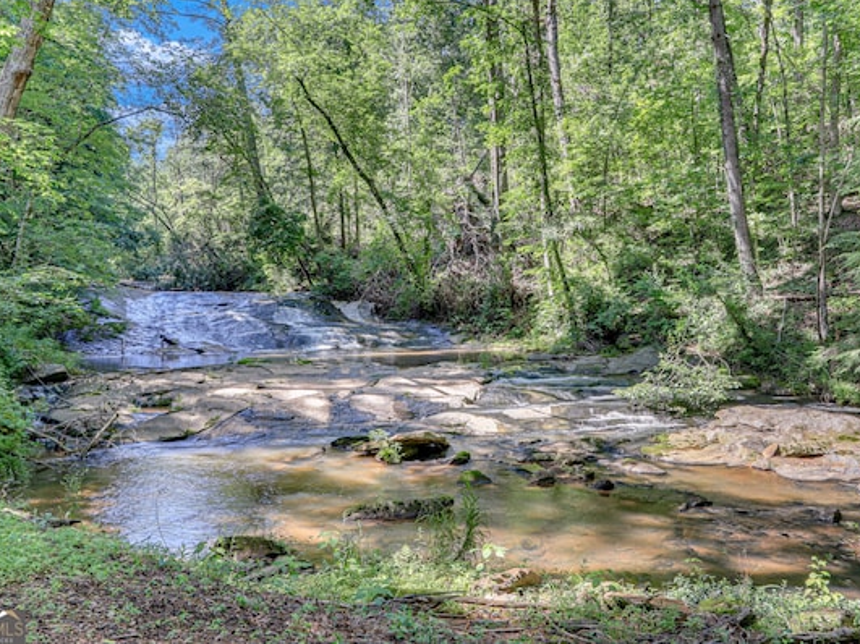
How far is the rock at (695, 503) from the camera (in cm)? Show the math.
Opposite edges: (677, 509), (712, 502)
Real size: about 36.2 cm
Size in the image = sqrt((712 - 677)^2 + (509 - 502)^2) = 36 px
Focal length: about 590 px
Distance = focal length * real size / size in the image = 590 * 36.2 / 36 = 593.3 cm
